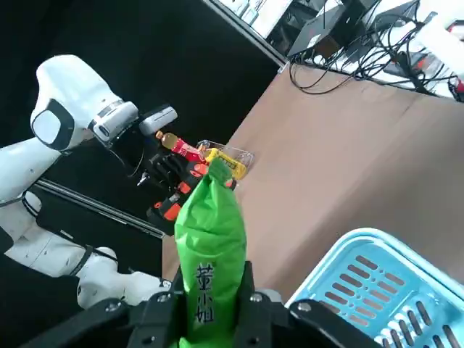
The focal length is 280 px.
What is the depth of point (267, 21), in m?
2.085
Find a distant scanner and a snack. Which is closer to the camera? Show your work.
Distant scanner: pixel (172, 205), depth: about 40.9 cm
Snack: pixel (209, 239), depth: about 12.0 cm
Compare the depths: 12.0 < 40.9
Closer: snack
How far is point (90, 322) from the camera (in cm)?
9.4
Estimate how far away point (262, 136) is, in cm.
121.9
